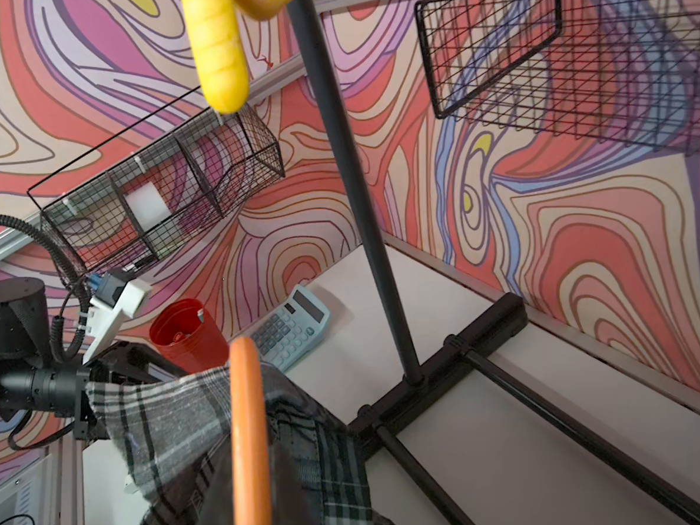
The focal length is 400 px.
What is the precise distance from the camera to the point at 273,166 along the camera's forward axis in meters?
0.656

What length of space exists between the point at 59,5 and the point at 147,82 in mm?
150

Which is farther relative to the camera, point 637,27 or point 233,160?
point 233,160

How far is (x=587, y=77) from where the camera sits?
0.464 meters

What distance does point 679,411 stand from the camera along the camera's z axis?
529 millimetres

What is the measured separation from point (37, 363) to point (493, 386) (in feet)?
1.820

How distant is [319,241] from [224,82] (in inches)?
31.40

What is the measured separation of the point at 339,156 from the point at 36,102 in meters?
0.483

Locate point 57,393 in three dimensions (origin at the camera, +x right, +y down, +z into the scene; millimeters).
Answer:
(-288, 122, 341)

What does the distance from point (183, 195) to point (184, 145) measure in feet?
0.286

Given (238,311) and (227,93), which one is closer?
(227,93)

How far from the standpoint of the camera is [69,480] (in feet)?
2.008

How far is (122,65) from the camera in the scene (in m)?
0.545

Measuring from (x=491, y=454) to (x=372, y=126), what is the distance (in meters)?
0.524

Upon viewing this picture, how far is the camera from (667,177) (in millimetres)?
465

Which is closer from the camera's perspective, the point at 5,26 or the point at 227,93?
the point at 227,93

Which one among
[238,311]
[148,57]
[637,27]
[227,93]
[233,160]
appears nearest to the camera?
[227,93]

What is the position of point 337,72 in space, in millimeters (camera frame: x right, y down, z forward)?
(-30, -336, 745)

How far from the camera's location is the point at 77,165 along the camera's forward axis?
0.552m

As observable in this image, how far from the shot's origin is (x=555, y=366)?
59.7 centimetres

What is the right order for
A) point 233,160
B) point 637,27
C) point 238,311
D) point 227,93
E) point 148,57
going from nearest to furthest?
point 227,93 < point 637,27 < point 148,57 < point 233,160 < point 238,311

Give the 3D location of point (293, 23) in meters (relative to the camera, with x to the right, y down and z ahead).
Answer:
(-0.048, -0.183, 0.314)

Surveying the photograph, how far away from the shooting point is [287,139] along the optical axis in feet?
2.509
